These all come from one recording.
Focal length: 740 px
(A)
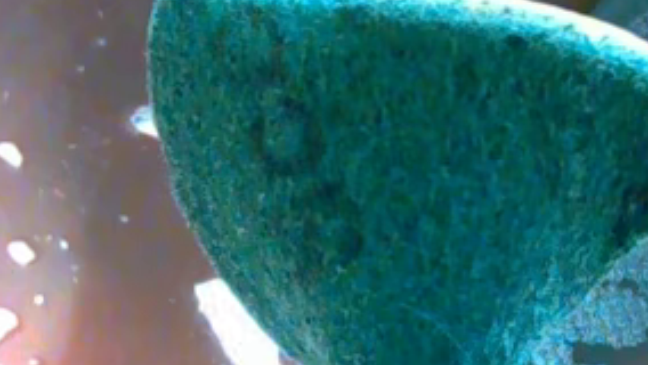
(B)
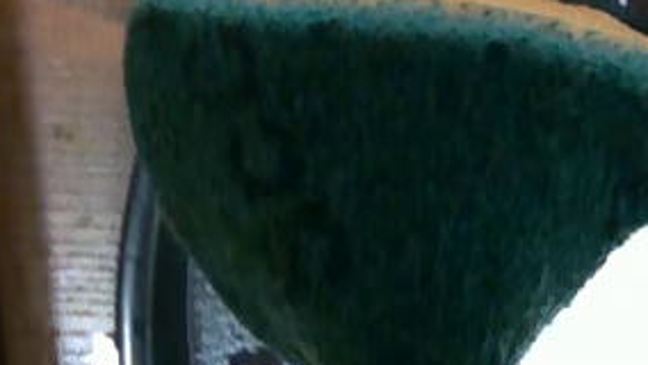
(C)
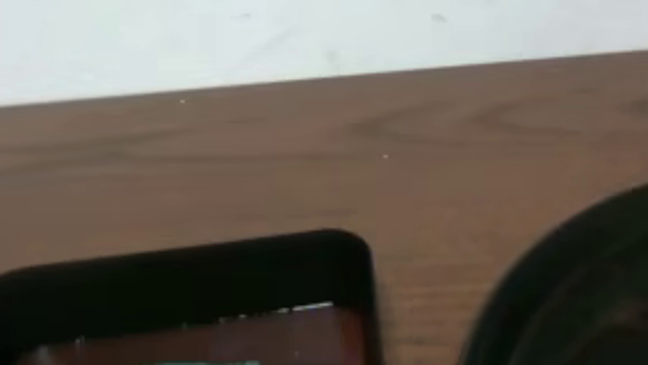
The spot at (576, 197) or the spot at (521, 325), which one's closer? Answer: The spot at (521, 325)
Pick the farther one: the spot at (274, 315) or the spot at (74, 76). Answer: The spot at (74, 76)
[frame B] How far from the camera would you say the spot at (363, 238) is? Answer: 7.2 cm
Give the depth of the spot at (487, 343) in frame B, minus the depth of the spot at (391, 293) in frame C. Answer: -30.0 cm
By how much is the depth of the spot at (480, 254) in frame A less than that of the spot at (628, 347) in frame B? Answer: 16.3 cm
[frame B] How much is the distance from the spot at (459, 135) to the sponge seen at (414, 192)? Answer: 0.7 cm
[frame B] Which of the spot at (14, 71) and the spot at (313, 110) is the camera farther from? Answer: The spot at (14, 71)
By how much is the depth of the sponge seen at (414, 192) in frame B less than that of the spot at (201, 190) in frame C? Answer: 41.4 cm
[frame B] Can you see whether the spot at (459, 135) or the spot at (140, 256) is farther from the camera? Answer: The spot at (140, 256)
